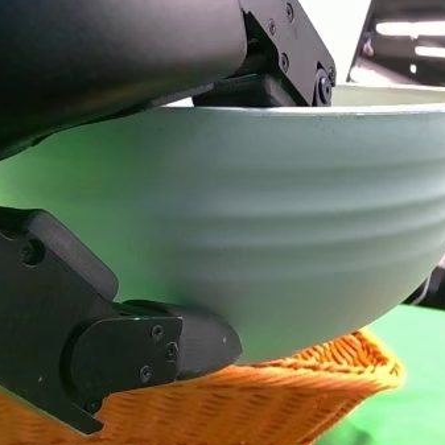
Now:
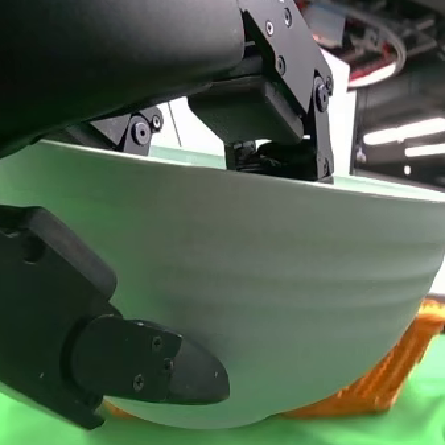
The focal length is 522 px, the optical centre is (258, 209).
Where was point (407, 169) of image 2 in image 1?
[413, 68]
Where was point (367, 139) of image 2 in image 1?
[380, 28]
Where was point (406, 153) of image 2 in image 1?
[415, 51]
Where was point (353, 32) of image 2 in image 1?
out of view
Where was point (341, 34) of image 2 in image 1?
out of view
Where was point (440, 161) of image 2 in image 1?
out of view
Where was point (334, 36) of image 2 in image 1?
out of view
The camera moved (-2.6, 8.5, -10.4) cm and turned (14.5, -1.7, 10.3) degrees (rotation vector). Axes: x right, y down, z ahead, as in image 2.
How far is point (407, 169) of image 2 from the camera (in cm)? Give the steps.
Same point in image 1: (413, 68)
Lens distortion: small
With the camera's turn undone = (413, 68) rotated by (-14.5, 1.7, -10.3) degrees = (408, 176)
Disparity in y = 176 − 169 = 7 px, too small to triangulate
Depth ≈ 550.6 cm
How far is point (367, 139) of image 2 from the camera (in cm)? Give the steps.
Same point in image 1: (380, 28)
Lens distortion: small
With the camera's turn undone = (380, 28) rotated by (-14.5, 1.7, -10.3) degrees = (368, 147)
Disparity in y = 147 − 139 = 8 px, too small to triangulate
Depth ≈ 548.6 cm
